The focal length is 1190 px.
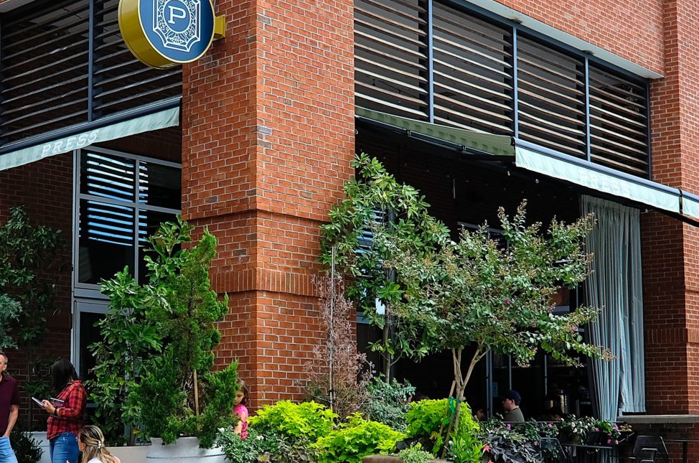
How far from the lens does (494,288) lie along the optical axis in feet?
41.3

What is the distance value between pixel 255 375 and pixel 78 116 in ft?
15.4

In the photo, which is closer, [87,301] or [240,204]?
[240,204]

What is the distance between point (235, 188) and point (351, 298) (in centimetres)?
173

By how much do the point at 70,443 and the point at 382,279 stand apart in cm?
360

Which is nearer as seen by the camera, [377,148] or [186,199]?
[186,199]

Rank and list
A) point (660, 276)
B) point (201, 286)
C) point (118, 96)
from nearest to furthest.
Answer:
1. point (201, 286)
2. point (118, 96)
3. point (660, 276)

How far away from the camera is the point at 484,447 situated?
381 inches

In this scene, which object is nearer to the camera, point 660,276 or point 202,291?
point 202,291

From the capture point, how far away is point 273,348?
451 inches

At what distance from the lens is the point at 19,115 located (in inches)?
588

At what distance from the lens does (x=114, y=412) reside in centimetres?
1240

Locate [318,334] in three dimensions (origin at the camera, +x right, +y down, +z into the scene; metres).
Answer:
(-0.31, 1.04, 11.95)

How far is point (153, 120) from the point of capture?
41.5ft

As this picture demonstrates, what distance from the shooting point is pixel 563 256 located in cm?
1332

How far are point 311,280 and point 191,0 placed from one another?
3032 millimetres

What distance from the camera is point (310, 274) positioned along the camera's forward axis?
11899 millimetres

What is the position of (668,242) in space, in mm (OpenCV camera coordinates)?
(4630, 168, 17753)

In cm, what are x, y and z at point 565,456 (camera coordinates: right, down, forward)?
(284, 296, 1580)

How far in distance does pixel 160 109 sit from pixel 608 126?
295 inches

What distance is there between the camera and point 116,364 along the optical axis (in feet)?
37.5

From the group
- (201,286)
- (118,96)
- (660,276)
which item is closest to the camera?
(201,286)

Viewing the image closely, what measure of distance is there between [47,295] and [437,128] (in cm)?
542
